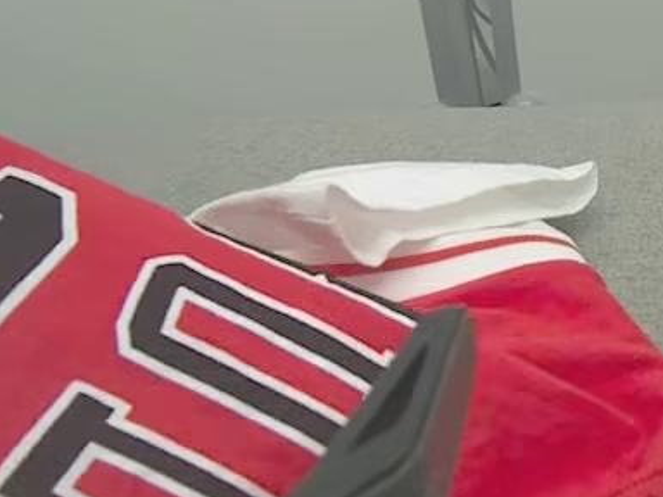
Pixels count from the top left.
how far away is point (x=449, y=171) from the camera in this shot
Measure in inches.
10.9 inches.
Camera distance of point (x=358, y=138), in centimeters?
41.4 centimeters.
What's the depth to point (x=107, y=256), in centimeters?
19.0 centimeters.
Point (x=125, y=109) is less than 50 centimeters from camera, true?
Nope.
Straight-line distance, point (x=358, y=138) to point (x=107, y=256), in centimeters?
23.6 centimeters.
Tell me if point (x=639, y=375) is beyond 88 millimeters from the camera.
Yep.
